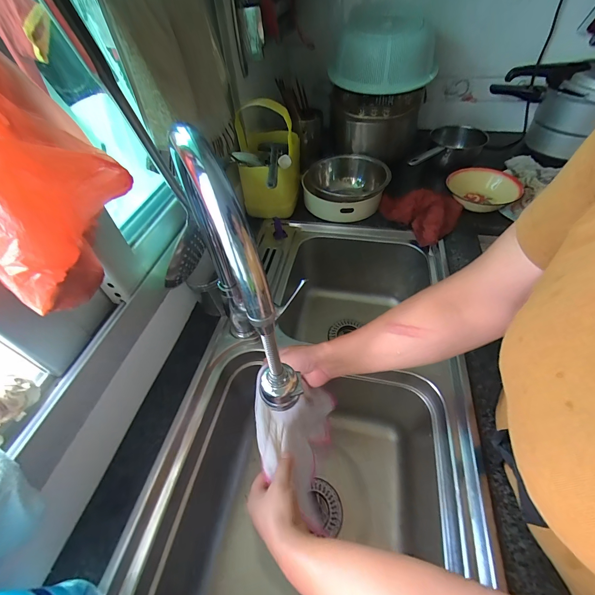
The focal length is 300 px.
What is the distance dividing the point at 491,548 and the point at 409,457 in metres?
0.23

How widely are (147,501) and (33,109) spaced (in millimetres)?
465

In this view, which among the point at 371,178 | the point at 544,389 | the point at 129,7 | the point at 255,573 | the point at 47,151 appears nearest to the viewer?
the point at 544,389

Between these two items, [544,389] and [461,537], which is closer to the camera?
[544,389]

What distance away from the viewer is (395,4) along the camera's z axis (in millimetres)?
722

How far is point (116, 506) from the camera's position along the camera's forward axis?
1.256 feet

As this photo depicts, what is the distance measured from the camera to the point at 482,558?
336 millimetres

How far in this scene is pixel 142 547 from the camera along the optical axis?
0.37 metres

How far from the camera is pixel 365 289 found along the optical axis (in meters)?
0.83

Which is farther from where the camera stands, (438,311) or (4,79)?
(438,311)

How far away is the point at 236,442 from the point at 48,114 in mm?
585

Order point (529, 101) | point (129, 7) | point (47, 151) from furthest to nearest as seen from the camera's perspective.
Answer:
point (529, 101), point (129, 7), point (47, 151)

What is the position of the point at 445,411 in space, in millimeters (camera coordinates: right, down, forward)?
(225, 174, 450)

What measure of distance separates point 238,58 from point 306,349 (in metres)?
0.63

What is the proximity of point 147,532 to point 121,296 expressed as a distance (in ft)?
1.03

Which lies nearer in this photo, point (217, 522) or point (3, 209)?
point (3, 209)

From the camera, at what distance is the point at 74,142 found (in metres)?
0.29

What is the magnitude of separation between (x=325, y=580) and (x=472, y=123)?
132.5cm

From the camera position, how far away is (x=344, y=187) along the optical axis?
31.70 inches

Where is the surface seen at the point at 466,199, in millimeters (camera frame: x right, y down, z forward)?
(430, -250, 756)

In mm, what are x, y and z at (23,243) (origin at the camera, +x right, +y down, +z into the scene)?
(-205, -41, 221)

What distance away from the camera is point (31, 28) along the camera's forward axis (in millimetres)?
549

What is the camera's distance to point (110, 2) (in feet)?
1.05
